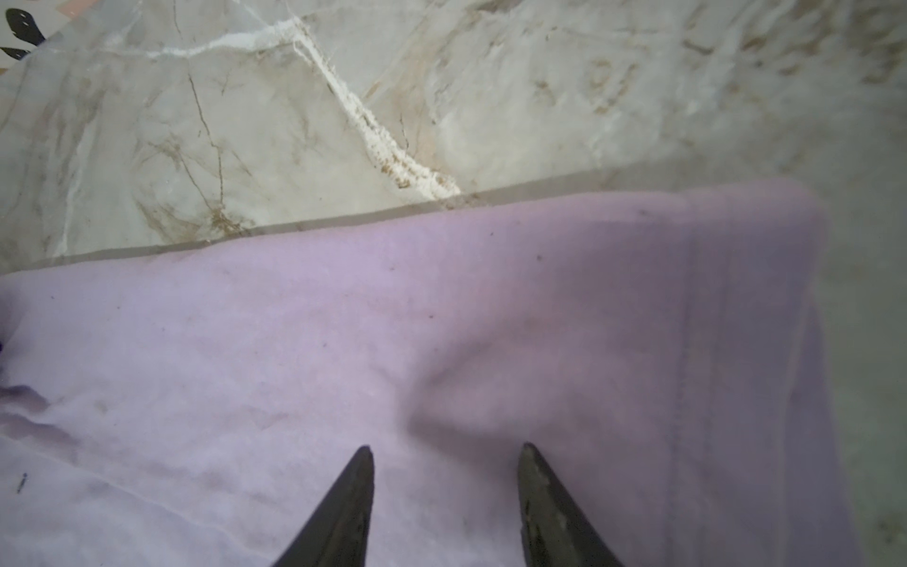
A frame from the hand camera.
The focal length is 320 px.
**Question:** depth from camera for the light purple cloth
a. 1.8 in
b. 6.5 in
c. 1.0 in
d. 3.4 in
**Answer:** d

